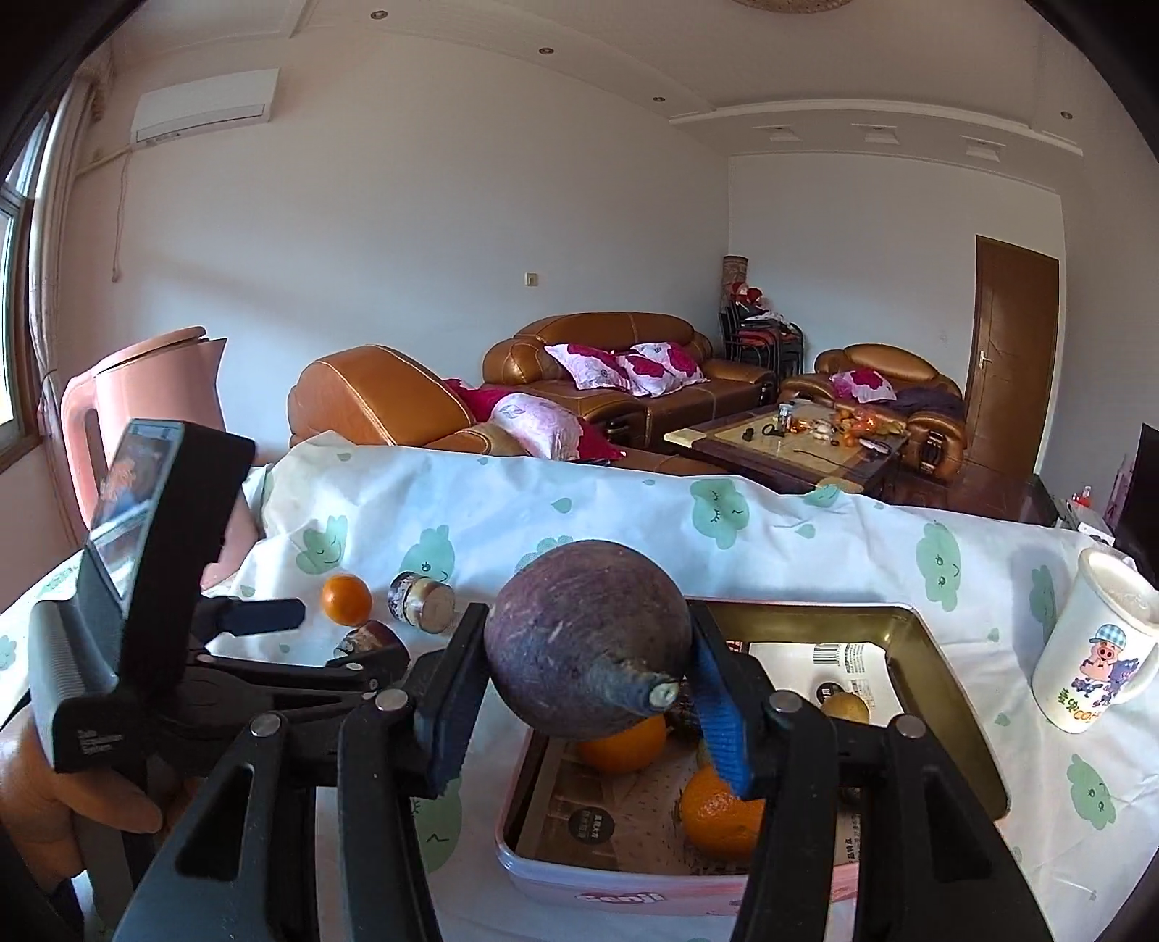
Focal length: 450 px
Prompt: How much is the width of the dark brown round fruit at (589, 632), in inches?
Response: Roughly 1.9 inches

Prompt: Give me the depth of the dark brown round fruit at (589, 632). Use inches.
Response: Roughly 3.6 inches

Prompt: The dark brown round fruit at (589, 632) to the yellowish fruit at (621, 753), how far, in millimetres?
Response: Roughly 107 millimetres

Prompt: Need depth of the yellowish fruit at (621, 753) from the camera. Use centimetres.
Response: Roughly 16.3 centimetres

